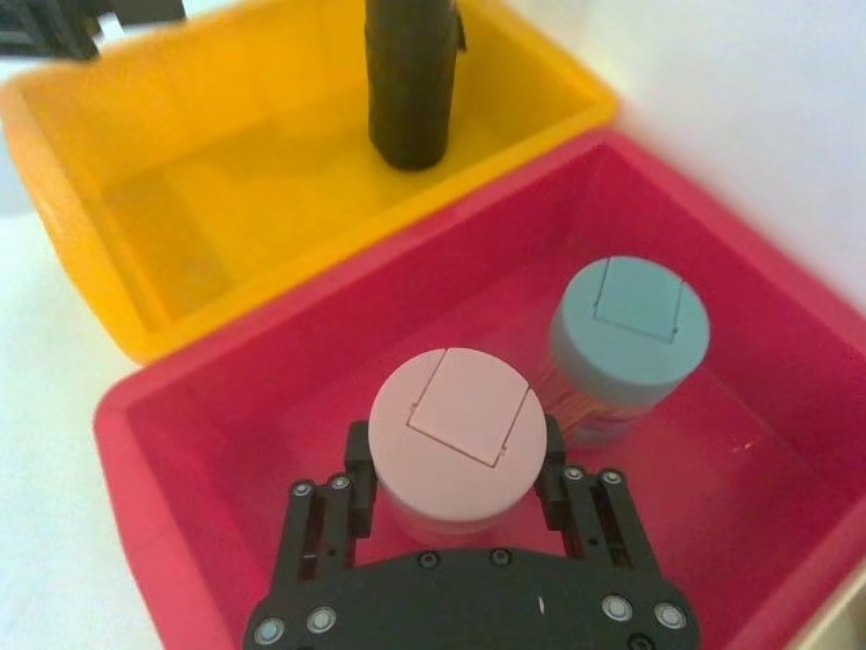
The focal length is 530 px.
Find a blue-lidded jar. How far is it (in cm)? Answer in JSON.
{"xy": [629, 333], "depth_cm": 17.2}
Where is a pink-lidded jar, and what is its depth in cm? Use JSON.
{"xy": [456, 432], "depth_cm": 14.3}
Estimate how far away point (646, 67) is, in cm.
23.7
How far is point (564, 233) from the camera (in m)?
0.27
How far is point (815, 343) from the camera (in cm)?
20.0
